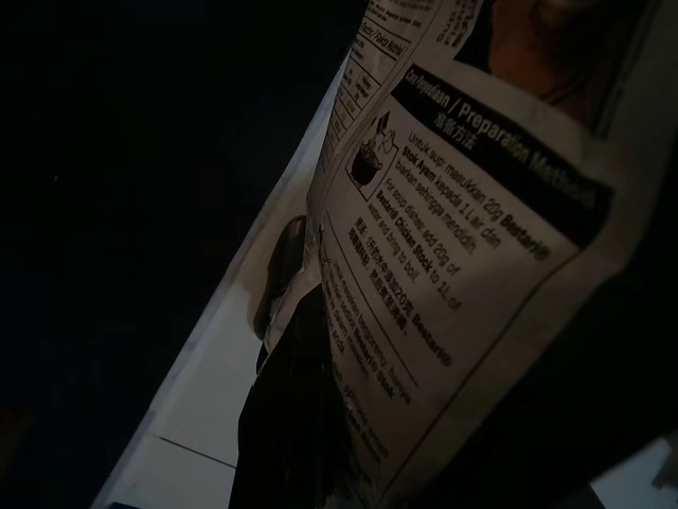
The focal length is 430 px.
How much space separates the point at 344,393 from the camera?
0.070 m

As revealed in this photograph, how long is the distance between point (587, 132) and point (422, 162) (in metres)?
0.026

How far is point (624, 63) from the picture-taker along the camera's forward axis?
0.063 metres

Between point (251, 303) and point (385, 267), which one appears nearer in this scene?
point (385, 267)

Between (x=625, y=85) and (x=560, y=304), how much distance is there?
0.033m

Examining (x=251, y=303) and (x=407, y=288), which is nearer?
(x=407, y=288)

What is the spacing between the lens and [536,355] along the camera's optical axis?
6.7 cm

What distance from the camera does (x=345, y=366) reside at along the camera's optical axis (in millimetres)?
71

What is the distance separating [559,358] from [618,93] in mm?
40

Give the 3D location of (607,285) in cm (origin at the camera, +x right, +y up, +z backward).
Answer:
(3.7, -0.4, -6.1)

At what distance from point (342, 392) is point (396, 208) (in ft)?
0.104

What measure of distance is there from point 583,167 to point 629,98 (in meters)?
0.011

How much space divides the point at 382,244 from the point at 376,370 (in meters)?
0.020

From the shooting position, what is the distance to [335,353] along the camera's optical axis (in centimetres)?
7.4

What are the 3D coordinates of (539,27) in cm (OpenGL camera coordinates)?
(3.5, 4.0, -7.6)

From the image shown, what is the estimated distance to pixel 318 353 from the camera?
7.4 cm

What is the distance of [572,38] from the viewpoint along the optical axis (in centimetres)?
7.1

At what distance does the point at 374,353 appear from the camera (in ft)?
0.220

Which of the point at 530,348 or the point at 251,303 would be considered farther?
the point at 251,303

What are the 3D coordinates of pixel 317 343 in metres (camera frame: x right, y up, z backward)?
(-0.005, -0.016, -0.075)

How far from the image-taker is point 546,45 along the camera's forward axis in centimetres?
7.5
